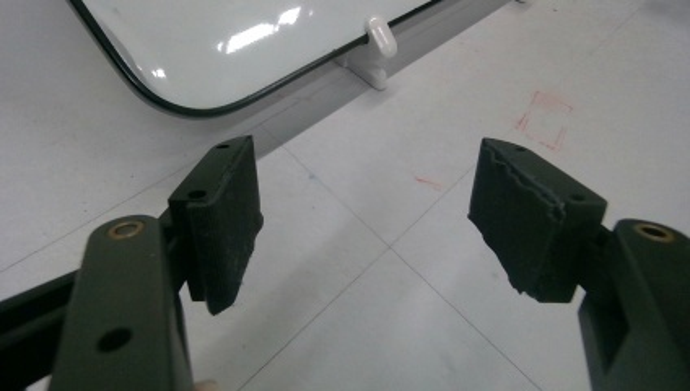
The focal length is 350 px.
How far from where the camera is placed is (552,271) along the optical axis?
83 mm

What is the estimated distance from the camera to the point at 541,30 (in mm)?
266

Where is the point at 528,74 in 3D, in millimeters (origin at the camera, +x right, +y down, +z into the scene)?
(123, -82, 236)

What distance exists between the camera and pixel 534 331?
0.145 m

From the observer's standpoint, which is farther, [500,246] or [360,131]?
[360,131]

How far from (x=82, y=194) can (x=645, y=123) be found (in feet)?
1.052

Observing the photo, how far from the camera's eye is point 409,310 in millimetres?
143

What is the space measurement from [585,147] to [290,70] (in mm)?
175

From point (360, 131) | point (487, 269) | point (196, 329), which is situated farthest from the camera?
point (360, 131)

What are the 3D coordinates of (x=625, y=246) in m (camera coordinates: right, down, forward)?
(0.054, 0.010, 0.068)

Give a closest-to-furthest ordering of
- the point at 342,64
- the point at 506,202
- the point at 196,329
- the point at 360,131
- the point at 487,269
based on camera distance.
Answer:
1. the point at 506,202
2. the point at 196,329
3. the point at 487,269
4. the point at 360,131
5. the point at 342,64

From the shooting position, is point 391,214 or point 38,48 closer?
point 391,214

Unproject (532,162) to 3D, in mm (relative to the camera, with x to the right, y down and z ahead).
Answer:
(50, -9, 94)

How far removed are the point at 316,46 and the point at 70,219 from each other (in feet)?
0.432

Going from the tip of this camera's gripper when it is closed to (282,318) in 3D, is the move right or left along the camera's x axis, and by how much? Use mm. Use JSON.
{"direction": "left", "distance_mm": 29}

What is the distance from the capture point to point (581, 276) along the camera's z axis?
80 mm

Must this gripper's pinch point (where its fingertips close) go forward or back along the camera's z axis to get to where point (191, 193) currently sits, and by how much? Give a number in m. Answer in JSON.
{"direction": "back", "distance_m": 0.027}

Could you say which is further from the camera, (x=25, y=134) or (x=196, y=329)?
(x=25, y=134)

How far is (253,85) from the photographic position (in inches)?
6.04

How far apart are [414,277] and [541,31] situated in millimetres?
229

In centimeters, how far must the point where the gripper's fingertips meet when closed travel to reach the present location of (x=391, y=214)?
6.3

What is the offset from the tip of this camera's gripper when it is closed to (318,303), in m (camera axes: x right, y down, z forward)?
(-0.015, 0.047, 0.032)

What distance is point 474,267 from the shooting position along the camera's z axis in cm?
15.7

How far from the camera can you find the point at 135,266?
6.5 centimetres

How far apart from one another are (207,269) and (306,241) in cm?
7.3

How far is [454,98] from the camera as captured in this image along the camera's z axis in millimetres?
214

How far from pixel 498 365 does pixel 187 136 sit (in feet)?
0.567
